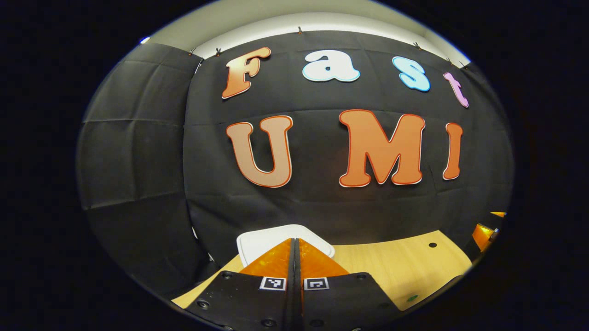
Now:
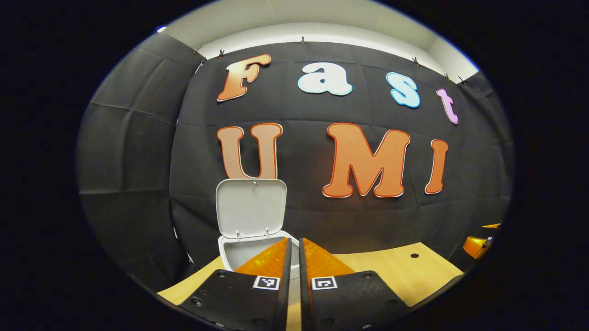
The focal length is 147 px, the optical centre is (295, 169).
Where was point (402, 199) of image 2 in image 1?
[421, 186]
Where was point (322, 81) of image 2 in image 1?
[327, 68]
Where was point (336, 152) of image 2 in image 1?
[350, 140]
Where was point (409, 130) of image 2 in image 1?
[423, 114]
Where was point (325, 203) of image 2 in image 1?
[343, 193]
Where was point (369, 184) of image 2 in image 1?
[387, 171]
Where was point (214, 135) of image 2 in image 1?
[223, 133]
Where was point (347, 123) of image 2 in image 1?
[359, 110]
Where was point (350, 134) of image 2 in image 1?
[364, 120]
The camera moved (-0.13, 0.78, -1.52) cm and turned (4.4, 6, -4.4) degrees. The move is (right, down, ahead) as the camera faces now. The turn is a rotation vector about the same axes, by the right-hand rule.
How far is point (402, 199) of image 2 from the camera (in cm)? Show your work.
In image 1: (421, 186)
Lens distortion: too large to triangulate
Depth by eye ≈ 53.1 cm
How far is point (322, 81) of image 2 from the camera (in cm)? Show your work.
In image 1: (327, 68)
Lens distortion: too large to triangulate
Depth by eye ≈ 54.4 cm
